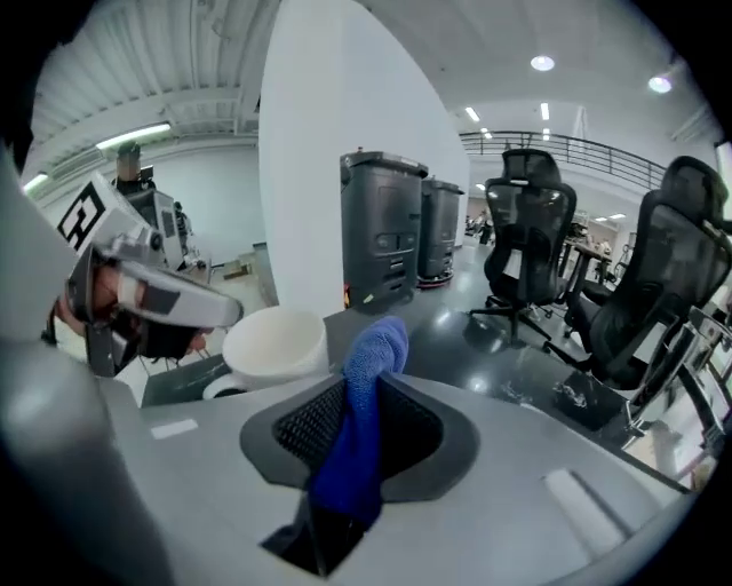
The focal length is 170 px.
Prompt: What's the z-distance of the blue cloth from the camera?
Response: 0.095 meters

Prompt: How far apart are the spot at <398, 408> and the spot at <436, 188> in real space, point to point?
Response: 1.614 meters

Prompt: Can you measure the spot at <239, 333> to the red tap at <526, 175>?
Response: not in the image

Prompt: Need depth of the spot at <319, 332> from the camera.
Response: 0.124 meters

